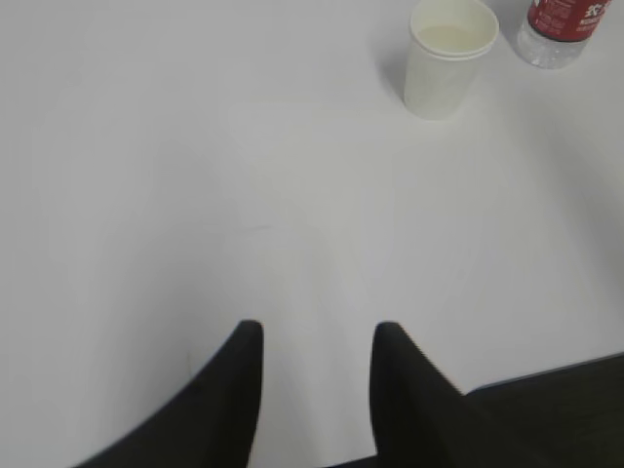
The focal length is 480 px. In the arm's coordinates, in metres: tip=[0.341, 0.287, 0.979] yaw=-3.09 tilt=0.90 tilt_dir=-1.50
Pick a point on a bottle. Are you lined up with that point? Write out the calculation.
Bottle: at (565, 32)
Going straight down, the gripper lands at: (320, 441)
Offset right in the image ≈ 0.214 m
Offset up in the image ≈ 0.329 m
Image right, in the arm's axes = (cos(yaw), sin(yaw)) = (cos(-3.09), sin(-3.09)) = (-0.999, -0.052)
Image up, in the arm's axes = (-sin(yaw), cos(yaw)) = (0.052, -0.999)
Move = offset right * image right + offset up * image up = 0.214 * (-0.999, -0.052) + 0.329 * (0.052, -0.999) = (-0.197, -0.340) m
Goal = tip + move = (0.341, 0.287) + (-0.197, -0.340) = (0.144, -0.053) m
Length of the move = sqrt((-0.197)^2 + (-0.340)^2) = 0.393 m
Lined up (within 0.02 m)? 0.393 >= 0.02, so no
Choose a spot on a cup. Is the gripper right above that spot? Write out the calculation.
Cup: at (448, 58)
Going straight down, the gripper lands at: (320, 441)
Offset right in the image ≈ 0.095 m
Offset up in the image ≈ 0.258 m
Image right, in the arm's axes = (cos(yaw), sin(yaw)) = (cos(-3.09), sin(-3.09)) = (-0.999, -0.052)
Image up, in the arm's axes = (-sin(yaw), cos(yaw)) = (0.052, -0.999)
Move = offset right * image right + offset up * image up = 0.095 * (-0.999, -0.052) + 0.258 * (0.052, -0.999) = (-0.081, -0.263) m
Goal = tip + move = (0.341, 0.287) + (-0.081, -0.263) = (0.260, 0.024) m
Length of the move = sqrt((-0.081)^2 + (-0.263)^2) = 0.275 m
Lined up (within 0.02 m)? 0.275 >= 0.02, so no
